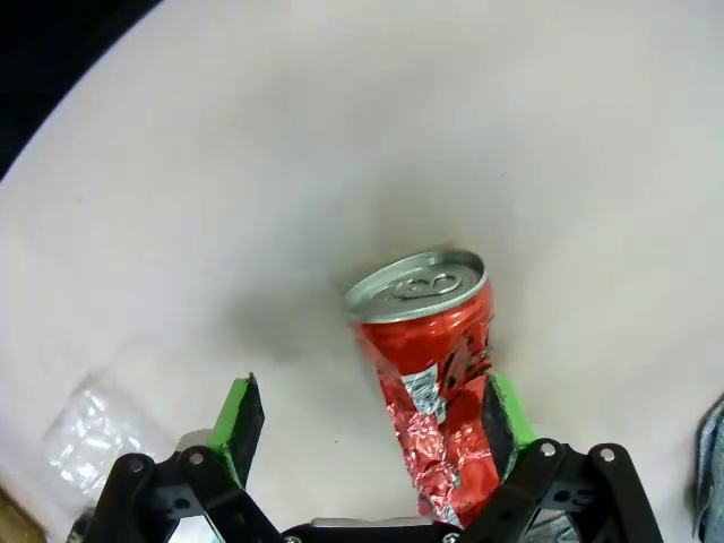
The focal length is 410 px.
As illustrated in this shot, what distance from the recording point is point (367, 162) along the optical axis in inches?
6.03

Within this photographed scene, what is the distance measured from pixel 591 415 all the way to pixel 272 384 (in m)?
0.167

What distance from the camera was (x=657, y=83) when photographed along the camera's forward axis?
0.132 m

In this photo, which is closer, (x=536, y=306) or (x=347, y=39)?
(x=347, y=39)

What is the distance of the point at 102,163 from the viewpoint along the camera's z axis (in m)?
0.158

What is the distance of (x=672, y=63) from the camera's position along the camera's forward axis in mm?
127

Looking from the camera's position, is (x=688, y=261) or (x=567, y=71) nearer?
(x=567, y=71)

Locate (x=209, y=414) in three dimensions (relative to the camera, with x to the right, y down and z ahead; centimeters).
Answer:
(-8.0, 7.1, 19.7)

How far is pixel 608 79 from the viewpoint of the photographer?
13.5 centimetres

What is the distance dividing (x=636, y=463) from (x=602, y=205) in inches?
6.69

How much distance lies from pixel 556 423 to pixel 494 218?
115 millimetres

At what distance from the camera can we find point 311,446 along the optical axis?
199mm

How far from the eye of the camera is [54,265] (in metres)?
0.175

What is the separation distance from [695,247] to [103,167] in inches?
11.31

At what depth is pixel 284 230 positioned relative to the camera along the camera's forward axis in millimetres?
164

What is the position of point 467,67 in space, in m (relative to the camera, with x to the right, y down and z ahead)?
(0.041, -0.081, 0.139)

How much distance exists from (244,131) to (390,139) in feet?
0.191

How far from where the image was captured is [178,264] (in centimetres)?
17.1

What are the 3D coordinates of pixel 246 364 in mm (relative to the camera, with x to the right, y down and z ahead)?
(-55, 41, 185)

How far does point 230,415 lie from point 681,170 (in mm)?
211
